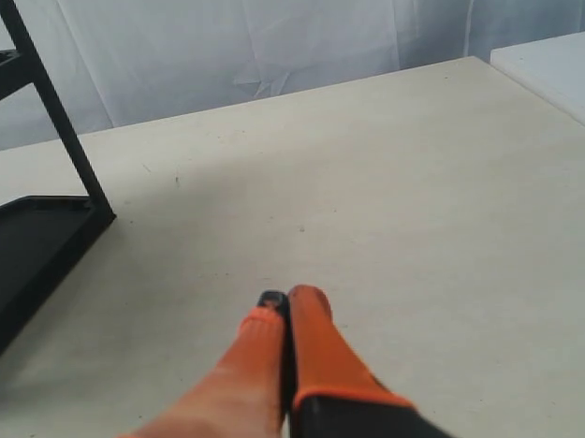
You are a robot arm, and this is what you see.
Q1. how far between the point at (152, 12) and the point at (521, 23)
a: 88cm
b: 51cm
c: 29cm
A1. b

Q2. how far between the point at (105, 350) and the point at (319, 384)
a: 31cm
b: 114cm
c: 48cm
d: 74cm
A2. a

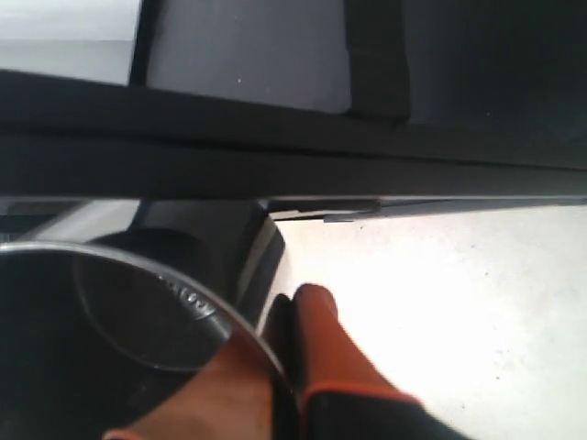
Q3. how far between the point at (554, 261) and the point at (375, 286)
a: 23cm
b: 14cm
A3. b

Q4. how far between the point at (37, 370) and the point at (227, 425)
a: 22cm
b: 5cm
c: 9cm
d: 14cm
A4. c

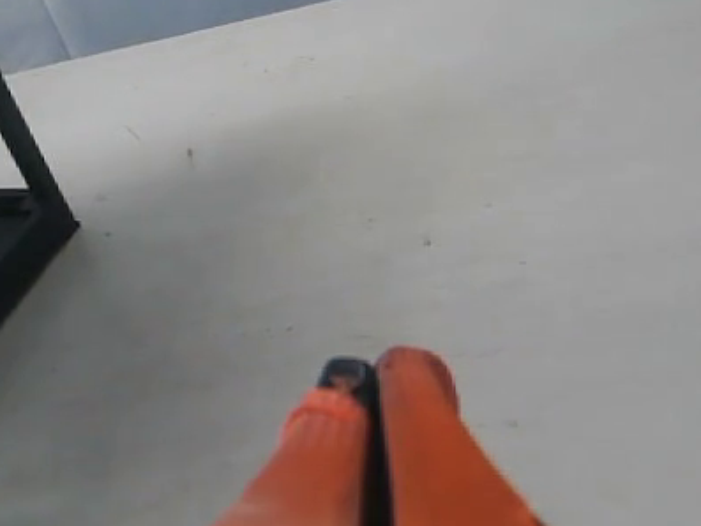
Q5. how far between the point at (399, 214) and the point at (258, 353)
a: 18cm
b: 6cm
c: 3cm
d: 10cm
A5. d

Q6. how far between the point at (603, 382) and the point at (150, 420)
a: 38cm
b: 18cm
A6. b

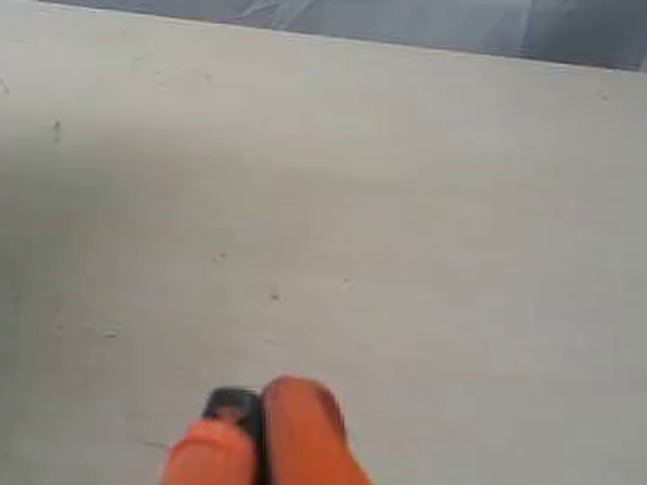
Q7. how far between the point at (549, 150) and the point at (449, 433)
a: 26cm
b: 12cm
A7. a

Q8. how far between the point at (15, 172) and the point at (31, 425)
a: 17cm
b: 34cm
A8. a

